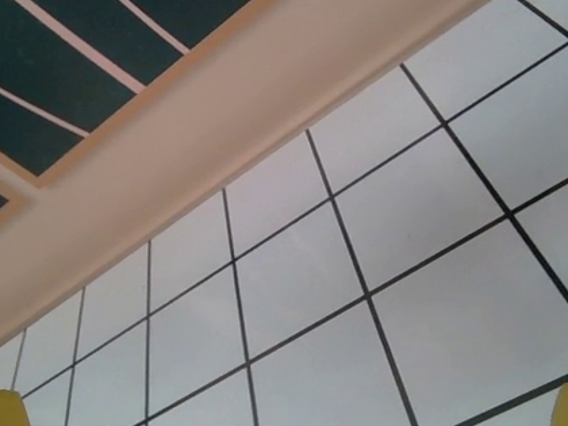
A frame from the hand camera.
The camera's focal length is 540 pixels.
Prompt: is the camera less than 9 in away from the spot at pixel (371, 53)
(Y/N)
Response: N

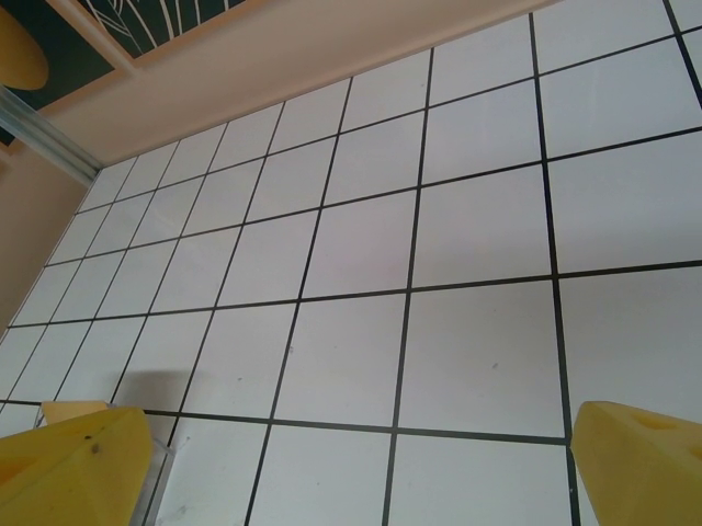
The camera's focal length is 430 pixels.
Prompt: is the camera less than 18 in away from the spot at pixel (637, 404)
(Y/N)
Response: Y

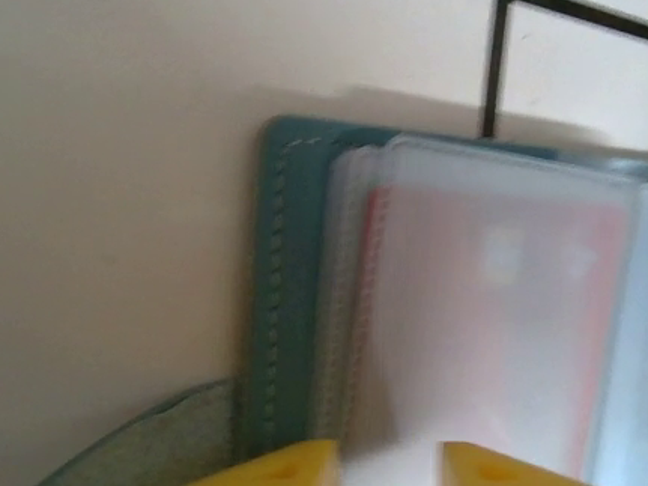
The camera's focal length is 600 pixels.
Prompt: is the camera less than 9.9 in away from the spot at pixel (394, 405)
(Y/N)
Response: Y

